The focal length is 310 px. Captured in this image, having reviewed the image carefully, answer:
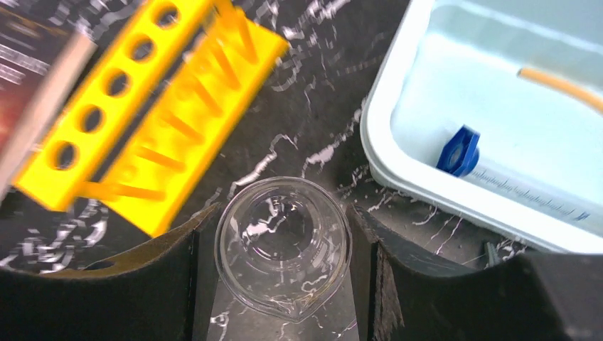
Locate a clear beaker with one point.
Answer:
(284, 235)

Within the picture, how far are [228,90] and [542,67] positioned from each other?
306 millimetres

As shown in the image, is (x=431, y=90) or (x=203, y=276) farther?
(x=431, y=90)

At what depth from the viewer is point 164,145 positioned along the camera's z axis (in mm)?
293

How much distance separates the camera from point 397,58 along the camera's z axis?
159 millimetres

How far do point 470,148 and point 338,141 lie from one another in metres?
0.12

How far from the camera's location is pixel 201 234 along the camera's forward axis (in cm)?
10.1

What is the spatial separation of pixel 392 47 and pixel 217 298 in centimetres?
25.3

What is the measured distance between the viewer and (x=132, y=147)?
29.5 cm

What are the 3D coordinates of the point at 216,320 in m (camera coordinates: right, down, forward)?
(-0.078, 0.134, 0.280)

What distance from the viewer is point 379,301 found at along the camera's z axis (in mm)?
83

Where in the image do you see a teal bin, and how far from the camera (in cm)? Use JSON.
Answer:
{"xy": [390, 162], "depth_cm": 14.9}

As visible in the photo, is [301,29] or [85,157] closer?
[85,157]

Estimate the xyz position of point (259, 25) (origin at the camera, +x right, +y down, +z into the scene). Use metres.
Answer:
(-0.046, -0.159, 0.328)

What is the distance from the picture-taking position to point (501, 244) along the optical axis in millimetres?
278

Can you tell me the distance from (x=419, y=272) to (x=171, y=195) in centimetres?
26.8

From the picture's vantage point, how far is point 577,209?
277mm

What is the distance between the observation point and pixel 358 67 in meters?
0.31

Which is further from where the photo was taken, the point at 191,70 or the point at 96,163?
the point at 191,70
